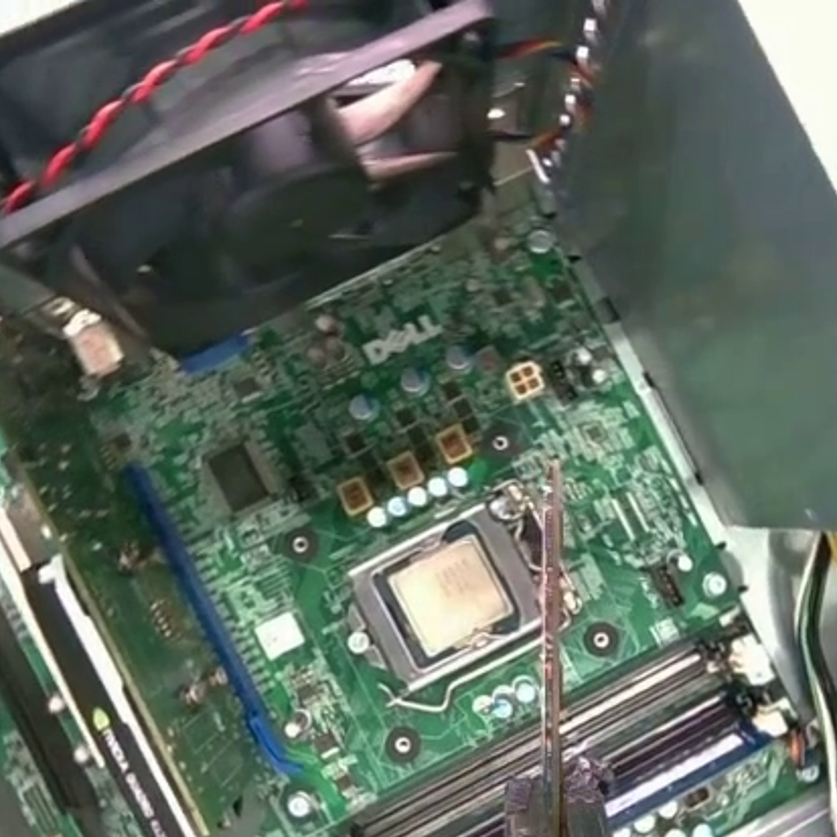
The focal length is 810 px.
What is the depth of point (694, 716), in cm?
26.7
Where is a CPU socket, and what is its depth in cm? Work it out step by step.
Pixel: (446, 602)
Edge pixels: (427, 530), (483, 658)
Size in the image = sqrt((483 - 427)^2 + (658 - 530)^2) = 140 px
Actual size: about 4.6 cm
Distance from the camera = focal length * actual size / size in the image = 810 * 4.6 / 140 = 26.6 cm
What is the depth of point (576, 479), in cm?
27.6
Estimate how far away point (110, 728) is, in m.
0.195
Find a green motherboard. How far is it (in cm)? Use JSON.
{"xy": [288, 521], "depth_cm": 27.0}
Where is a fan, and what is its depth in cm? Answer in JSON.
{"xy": [292, 163], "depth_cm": 15.7}
